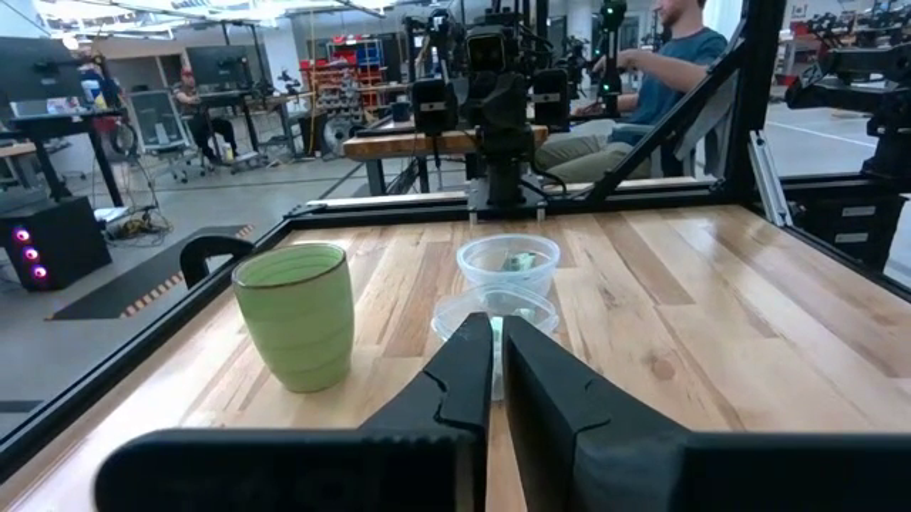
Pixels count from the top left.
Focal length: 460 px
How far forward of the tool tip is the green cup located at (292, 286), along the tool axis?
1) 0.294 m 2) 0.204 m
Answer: 2
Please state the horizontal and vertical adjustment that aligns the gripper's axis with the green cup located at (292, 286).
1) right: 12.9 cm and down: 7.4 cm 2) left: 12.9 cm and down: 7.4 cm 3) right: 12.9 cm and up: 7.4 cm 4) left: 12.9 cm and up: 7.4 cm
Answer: 2
